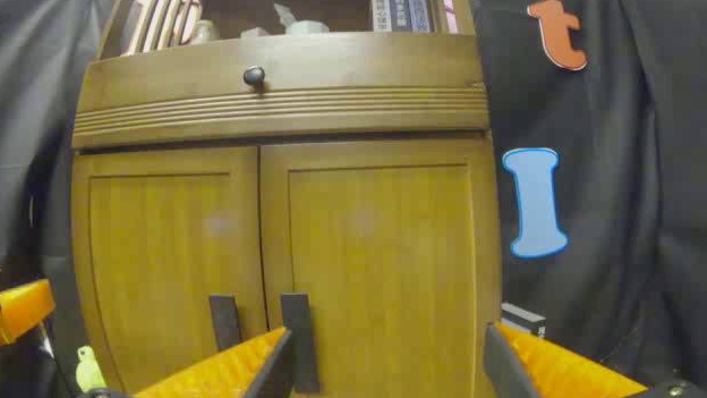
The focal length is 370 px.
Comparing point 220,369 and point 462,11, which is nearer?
point 220,369

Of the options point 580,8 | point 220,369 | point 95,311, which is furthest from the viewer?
point 580,8

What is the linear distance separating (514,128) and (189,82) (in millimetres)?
902

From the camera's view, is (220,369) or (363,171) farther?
(363,171)

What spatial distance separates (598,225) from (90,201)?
1.19 metres

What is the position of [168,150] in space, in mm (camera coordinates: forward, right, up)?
(417, -237, 67)

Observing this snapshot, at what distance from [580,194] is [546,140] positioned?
8.67 inches

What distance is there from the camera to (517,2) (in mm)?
970

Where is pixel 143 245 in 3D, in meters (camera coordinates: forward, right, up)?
(0.406, -0.269, -0.069)

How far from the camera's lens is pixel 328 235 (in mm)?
411

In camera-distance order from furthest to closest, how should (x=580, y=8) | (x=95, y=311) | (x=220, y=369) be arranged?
1. (x=580, y=8)
2. (x=95, y=311)
3. (x=220, y=369)

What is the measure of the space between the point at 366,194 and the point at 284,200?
95 mm

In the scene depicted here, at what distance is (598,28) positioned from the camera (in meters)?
0.92

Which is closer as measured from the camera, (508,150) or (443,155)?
(443,155)

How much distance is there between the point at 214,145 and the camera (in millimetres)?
423

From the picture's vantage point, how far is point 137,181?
41.3 centimetres

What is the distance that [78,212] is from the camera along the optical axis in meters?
0.39

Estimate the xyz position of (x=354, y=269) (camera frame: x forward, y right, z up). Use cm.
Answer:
(40.8, 0.0, -9.1)

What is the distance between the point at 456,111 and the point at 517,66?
755 mm

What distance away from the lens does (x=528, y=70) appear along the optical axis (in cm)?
97.1

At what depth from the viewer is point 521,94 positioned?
978 mm

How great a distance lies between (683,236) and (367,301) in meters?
0.87

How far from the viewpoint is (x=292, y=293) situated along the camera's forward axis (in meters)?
0.40
